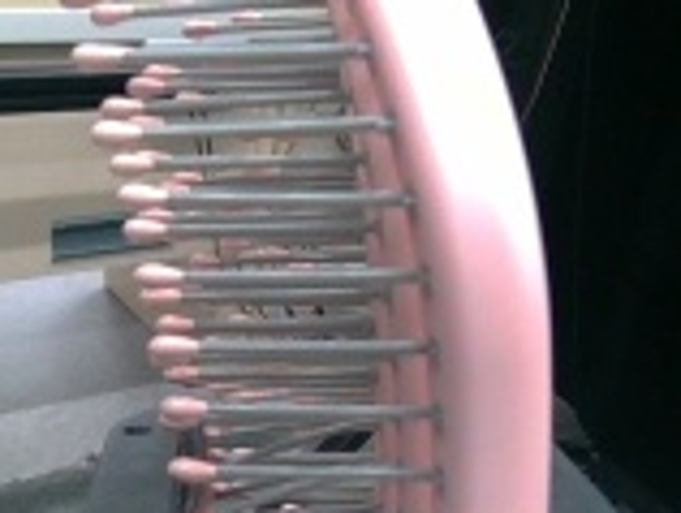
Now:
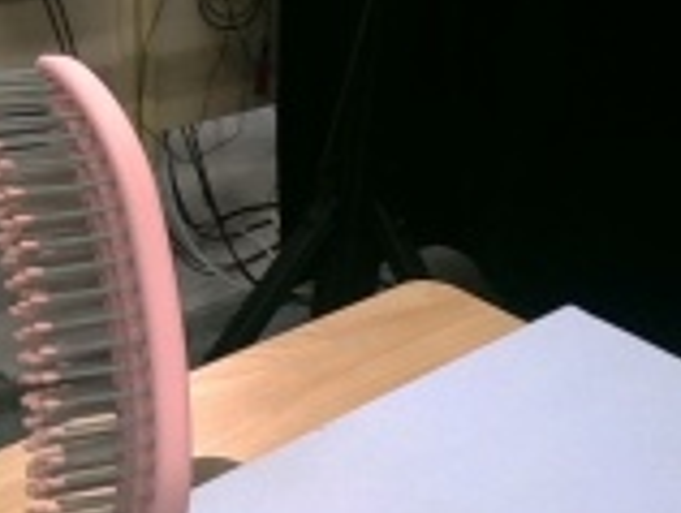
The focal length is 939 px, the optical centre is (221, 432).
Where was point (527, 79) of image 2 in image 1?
[652, 246]
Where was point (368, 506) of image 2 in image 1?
out of view
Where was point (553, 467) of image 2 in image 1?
out of view
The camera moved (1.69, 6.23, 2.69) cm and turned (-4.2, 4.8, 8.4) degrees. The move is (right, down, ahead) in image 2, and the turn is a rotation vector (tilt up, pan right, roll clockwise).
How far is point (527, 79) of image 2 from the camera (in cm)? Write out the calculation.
Same point in image 1: (652, 246)
Lens distortion: small
Without the rotation = (652, 246) rotated by (4.2, -4.8, -8.4) degrees = (532, 126)
Shift in y = 126 − 79 = 47 px
Pixels from centre = 126 − 432 = -306 px
Depth = (focal length × move down − pixels from centre × move ahead) ÷ shift = (939 × 6.23 − (-306) × 2.69) ÷ 47 = (5849.97 − (-823.14)) ÷ 47 = 6673.11 ÷ 47 = 142.0 cm
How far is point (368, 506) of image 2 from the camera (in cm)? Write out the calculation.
Same point in image 1: out of view, so can't triangulate
Estimated depth ≈ 39.9 cm
